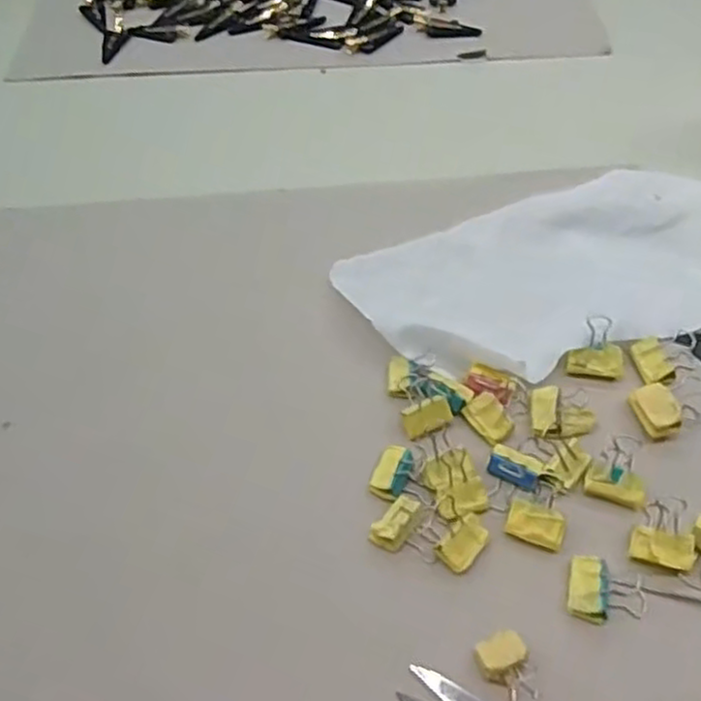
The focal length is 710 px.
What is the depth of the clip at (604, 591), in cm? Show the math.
Opposite edges: (565, 597), (644, 597)
Physical size ≈ 3.8 cm
Apparent size = 644 - 565 = 79 px
Distance = focal length × physical size / apparent size = 710 × 3.8 / 79 = 34.2 cm
